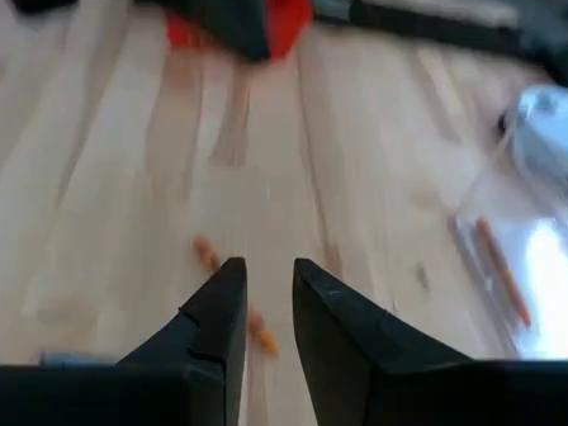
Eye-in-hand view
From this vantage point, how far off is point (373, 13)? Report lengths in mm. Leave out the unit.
557
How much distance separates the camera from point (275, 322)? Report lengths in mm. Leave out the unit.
255
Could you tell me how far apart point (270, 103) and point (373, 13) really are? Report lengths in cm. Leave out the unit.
25.6
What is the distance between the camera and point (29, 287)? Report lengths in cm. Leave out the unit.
22.6
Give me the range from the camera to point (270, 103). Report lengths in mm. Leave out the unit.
402
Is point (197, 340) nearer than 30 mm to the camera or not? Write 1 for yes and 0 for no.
0
